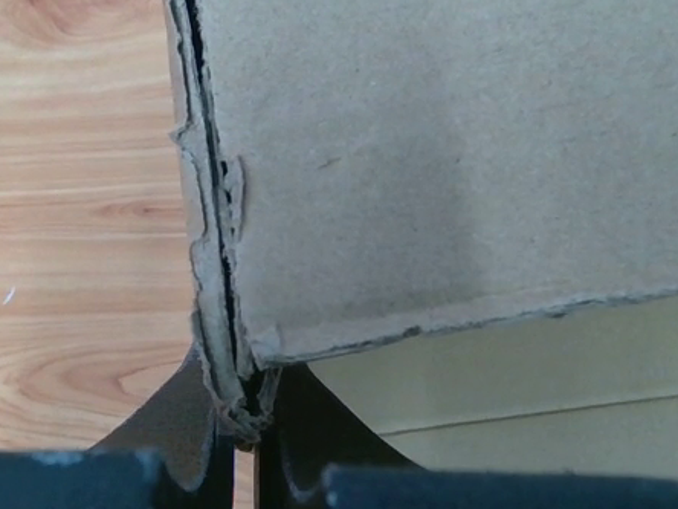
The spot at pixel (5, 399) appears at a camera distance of 0.236 meters.
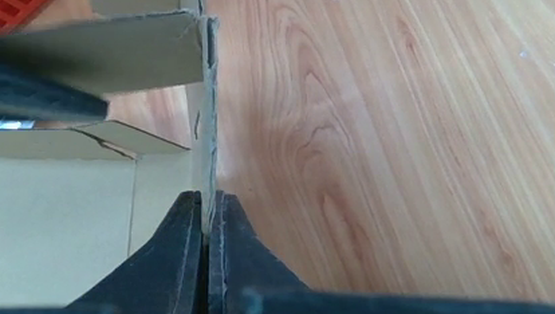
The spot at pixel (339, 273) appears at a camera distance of 0.366 meters.
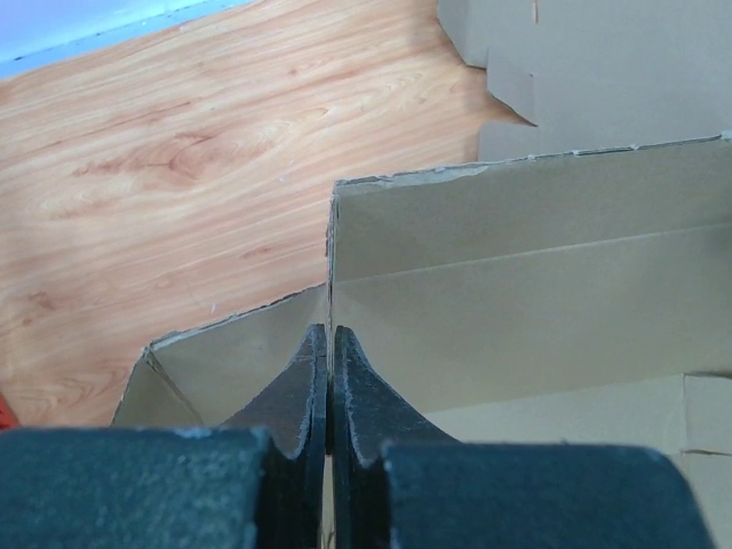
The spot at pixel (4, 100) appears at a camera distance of 0.451 meters.
